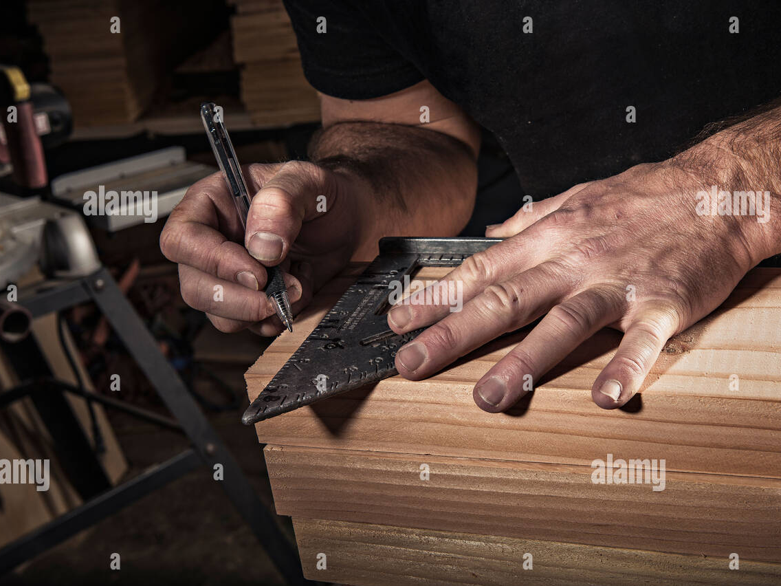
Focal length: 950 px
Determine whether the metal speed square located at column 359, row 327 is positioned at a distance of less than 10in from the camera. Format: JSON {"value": false}
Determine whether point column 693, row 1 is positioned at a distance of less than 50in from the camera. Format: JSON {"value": true}
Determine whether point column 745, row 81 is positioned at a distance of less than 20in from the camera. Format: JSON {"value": false}
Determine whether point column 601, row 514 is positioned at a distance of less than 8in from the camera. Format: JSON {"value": false}
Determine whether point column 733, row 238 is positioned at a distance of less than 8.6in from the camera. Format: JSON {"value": false}
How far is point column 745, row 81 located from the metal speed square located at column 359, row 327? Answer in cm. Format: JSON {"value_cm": 37.8}
